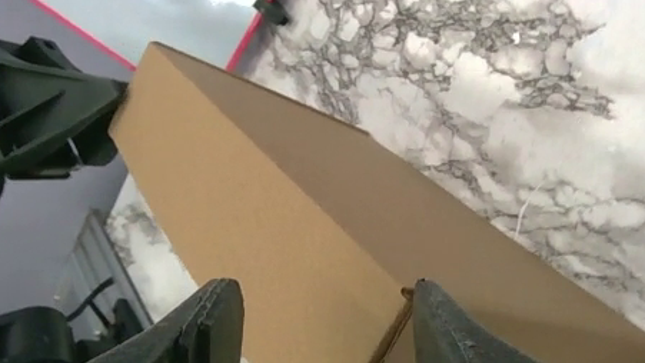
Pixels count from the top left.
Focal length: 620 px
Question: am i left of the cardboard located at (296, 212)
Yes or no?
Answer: no

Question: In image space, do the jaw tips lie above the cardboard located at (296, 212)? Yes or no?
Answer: no

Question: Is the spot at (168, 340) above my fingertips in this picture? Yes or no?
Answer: no

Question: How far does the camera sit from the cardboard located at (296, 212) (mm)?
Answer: 222 mm

